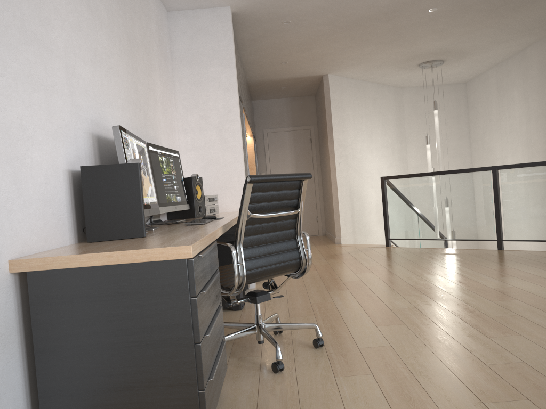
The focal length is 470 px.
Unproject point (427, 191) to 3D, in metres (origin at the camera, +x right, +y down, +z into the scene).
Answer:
(2.04, -0.17, 6.25)

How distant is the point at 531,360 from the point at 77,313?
2032 millimetres

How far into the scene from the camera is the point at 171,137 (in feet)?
13.8

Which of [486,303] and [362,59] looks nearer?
[486,303]

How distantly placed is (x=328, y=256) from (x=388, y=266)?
3.99ft

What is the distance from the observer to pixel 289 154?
9092 mm

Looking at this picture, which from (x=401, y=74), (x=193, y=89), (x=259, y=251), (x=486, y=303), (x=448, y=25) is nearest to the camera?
(x=259, y=251)

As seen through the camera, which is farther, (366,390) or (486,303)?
(486,303)

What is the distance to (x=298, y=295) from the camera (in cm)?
408

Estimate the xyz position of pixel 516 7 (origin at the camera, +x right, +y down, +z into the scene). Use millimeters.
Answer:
(2667, -2154, 5170)

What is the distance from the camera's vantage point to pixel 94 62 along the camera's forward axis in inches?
96.3

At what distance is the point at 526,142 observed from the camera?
7.08 meters

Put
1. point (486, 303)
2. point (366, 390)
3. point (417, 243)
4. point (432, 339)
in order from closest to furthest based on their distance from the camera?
point (366, 390) → point (432, 339) → point (486, 303) → point (417, 243)

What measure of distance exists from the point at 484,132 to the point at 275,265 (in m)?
7.15

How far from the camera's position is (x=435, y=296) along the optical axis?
3.62 m

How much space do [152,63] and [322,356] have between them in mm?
2579

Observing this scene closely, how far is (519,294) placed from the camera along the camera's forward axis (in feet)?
11.5

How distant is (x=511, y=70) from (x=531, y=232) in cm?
319

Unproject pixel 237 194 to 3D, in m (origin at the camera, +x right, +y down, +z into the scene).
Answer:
(-0.35, -0.10, 4.53)

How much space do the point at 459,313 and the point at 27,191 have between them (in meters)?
2.67

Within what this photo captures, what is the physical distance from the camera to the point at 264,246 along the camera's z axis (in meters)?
2.52

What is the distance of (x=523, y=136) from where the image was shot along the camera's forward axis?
23.5ft

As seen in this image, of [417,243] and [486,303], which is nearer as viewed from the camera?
[486,303]
